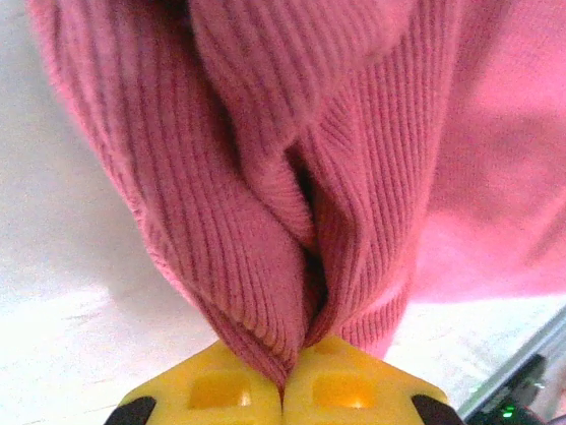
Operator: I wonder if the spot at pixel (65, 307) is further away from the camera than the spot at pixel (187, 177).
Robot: Yep
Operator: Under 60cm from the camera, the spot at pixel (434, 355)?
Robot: Yep
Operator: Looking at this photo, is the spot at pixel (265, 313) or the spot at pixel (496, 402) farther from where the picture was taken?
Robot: The spot at pixel (496, 402)
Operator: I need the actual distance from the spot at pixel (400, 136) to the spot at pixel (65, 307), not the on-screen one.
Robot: 11.4cm
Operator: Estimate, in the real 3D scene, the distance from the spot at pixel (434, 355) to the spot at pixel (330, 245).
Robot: 26.2cm
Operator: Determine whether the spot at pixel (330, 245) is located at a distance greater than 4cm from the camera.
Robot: Yep
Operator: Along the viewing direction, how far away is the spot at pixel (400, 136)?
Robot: 8.8cm
